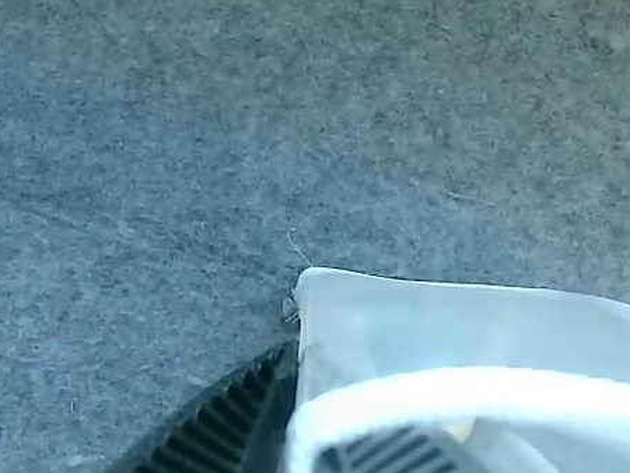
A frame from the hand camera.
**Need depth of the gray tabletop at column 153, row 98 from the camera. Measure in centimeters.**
24

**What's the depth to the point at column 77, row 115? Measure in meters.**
0.23

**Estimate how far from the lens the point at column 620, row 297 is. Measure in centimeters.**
25

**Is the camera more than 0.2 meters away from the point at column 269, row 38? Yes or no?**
Yes

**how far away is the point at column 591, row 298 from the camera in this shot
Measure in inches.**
10

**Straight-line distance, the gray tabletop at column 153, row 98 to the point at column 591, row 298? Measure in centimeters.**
18

